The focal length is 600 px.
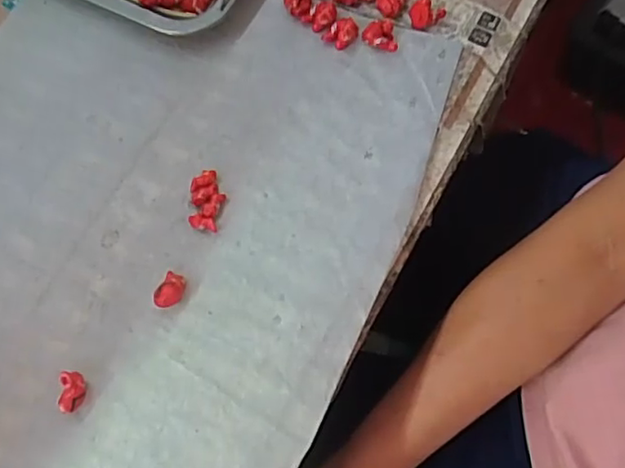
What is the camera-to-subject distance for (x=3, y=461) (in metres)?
0.301

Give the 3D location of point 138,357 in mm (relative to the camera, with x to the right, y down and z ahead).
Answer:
(-97, 68, 326)

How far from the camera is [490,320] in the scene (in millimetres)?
390

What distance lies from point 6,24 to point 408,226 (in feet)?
1.018

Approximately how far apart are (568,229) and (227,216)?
0.677 ft

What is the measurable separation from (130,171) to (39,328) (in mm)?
108

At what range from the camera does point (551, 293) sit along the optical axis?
1.251ft

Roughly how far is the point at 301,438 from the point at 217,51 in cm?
24.8

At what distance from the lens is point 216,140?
373 mm

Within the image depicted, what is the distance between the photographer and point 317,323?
33.7cm

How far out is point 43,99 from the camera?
378 millimetres

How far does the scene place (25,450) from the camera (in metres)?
0.304

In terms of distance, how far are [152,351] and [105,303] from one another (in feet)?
0.130

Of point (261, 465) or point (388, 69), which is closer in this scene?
point (261, 465)

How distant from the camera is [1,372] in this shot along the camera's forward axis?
31.8 centimetres

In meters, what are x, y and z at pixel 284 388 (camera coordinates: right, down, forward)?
(-0.016, 0.082, 0.324)

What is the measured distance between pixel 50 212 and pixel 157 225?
0.068 m

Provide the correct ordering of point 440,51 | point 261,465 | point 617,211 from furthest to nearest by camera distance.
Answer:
point 440,51 → point 617,211 → point 261,465

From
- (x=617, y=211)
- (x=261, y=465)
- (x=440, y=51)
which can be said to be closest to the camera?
(x=261, y=465)

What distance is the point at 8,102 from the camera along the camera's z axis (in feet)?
1.235

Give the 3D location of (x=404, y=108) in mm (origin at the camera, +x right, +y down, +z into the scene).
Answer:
(57, -80, 385)

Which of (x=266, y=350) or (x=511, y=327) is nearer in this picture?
(x=266, y=350)

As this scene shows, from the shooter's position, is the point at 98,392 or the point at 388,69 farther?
the point at 388,69
